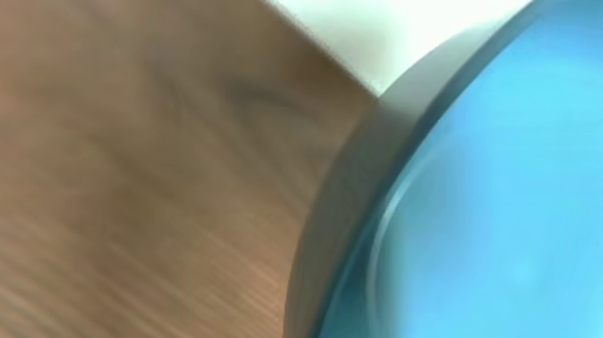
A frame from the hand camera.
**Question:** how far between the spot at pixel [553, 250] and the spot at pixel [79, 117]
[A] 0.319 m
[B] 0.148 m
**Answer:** [A] 0.319 m

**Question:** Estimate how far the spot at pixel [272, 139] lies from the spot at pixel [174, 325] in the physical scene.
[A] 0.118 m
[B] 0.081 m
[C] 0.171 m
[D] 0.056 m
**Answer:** [C] 0.171 m

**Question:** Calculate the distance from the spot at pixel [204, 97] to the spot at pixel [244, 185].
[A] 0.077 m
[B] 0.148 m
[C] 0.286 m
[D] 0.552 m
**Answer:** [A] 0.077 m

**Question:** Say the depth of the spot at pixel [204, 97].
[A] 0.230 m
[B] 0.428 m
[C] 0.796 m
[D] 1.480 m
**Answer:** [B] 0.428 m

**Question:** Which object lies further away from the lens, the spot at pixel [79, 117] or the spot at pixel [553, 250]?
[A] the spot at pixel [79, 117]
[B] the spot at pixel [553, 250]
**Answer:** [A] the spot at pixel [79, 117]

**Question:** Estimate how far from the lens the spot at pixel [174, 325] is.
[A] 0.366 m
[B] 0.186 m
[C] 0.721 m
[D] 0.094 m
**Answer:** [A] 0.366 m

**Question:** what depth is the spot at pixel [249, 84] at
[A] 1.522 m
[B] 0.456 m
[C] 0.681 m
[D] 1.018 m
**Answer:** [B] 0.456 m

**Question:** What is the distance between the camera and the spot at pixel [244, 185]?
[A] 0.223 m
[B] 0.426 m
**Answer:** [B] 0.426 m

